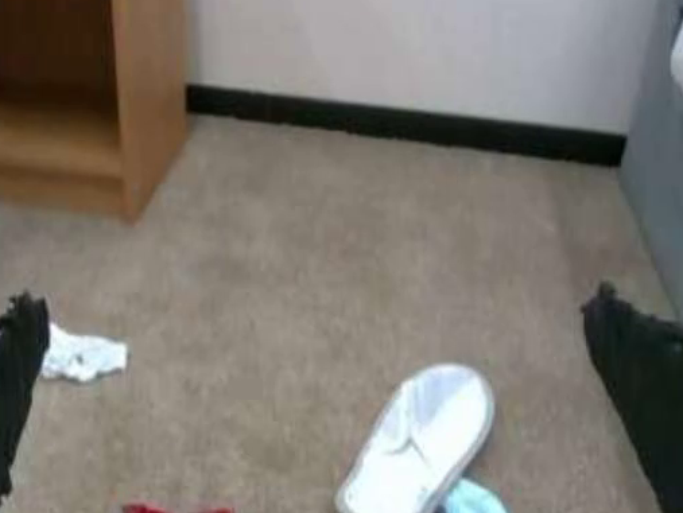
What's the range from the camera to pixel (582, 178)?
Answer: 125.4 centimeters
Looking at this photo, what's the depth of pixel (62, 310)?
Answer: 81.9 centimeters
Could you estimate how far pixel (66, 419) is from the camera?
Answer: 67.2 centimeters
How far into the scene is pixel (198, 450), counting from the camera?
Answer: 66.1 centimeters
